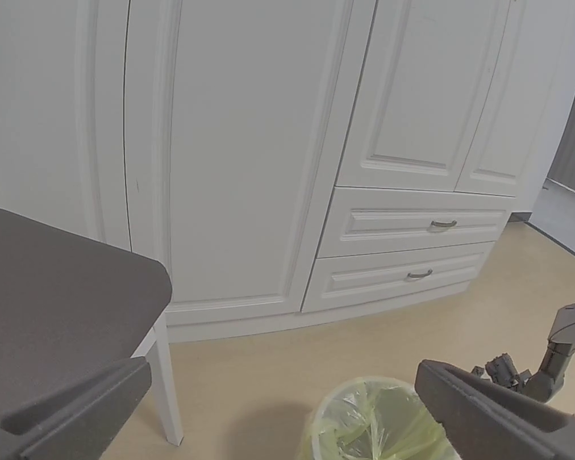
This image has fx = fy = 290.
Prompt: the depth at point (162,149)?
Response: 44.9 cm

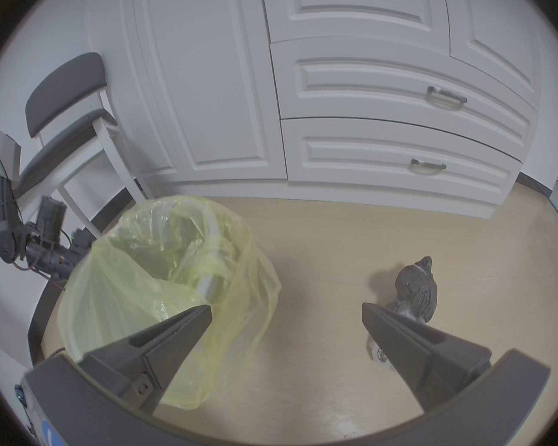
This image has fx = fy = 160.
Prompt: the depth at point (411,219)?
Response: 42.1 cm

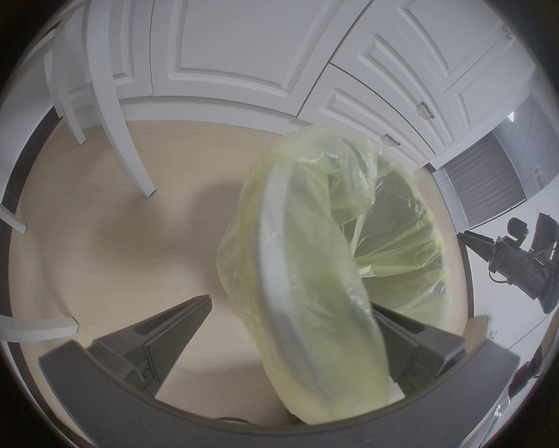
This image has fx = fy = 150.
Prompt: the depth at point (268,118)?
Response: 39.7 cm

